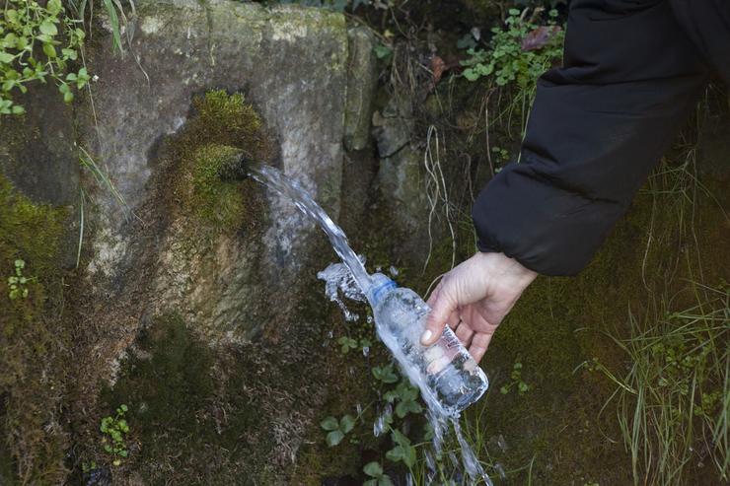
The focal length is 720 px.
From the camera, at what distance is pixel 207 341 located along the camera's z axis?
246 cm

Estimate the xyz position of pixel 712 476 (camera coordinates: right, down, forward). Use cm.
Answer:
(124, 83, 257)

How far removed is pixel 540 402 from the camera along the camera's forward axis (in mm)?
2629

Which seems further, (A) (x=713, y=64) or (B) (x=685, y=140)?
(B) (x=685, y=140)

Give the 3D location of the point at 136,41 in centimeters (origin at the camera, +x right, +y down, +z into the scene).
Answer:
(-73, -64, 230)

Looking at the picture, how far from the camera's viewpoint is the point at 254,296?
255 centimetres

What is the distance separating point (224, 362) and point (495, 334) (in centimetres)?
98

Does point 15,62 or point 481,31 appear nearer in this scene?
point 15,62

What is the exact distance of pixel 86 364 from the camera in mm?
2264

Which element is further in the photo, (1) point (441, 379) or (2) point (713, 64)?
(1) point (441, 379)

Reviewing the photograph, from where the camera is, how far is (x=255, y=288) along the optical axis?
8.36ft

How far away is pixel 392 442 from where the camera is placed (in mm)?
2646

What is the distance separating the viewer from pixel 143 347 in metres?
2.36

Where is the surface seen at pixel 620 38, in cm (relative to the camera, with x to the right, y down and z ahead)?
(66, -53, 186)

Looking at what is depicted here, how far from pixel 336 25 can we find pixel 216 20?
44 centimetres

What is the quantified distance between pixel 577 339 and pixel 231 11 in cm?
169

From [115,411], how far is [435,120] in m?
1.52

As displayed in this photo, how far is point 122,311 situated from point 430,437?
1147 millimetres

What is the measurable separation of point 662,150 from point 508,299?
0.60 metres

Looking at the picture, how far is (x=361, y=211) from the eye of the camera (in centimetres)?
275

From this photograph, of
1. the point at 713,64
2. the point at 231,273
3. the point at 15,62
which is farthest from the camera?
the point at 231,273

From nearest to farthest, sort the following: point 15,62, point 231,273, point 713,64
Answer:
1. point 713,64
2. point 15,62
3. point 231,273

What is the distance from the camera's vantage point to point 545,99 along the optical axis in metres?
2.00
